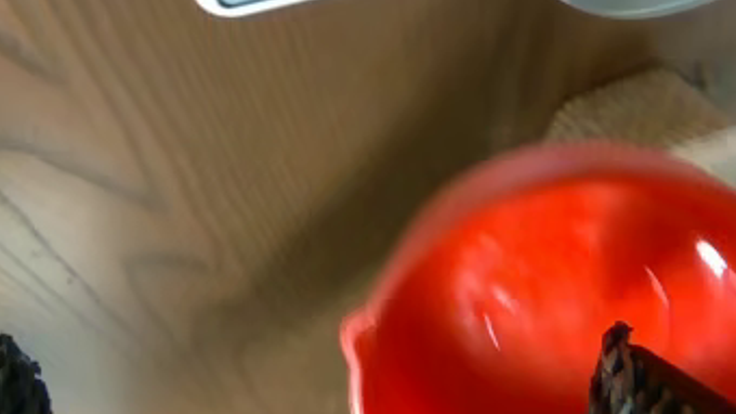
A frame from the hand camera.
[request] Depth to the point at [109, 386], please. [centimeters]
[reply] ~55.3 cm
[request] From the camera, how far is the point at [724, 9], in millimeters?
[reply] ~377 mm
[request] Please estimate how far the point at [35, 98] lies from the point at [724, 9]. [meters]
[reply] ~0.345 m
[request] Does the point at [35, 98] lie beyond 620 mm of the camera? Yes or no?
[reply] no
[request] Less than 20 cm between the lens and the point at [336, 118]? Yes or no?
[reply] no
